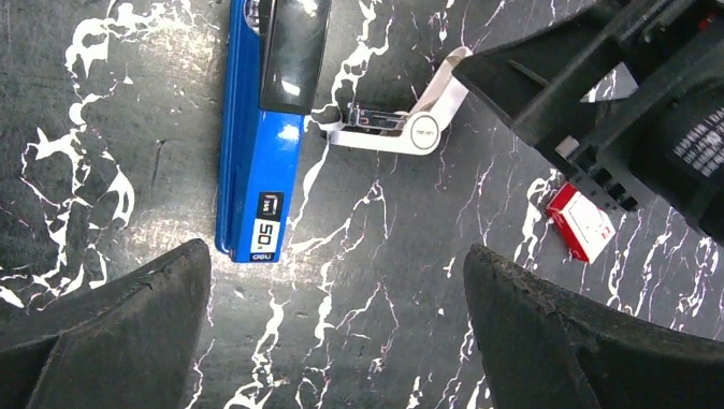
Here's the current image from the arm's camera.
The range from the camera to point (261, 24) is 8.0in.
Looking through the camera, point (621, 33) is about 7.4in away.
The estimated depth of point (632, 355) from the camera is 2.6in.
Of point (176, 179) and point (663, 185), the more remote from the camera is point (176, 179).
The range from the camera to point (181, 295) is 4.8in.
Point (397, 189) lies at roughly 12.2in from the camera.
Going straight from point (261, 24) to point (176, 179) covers 3.7in.
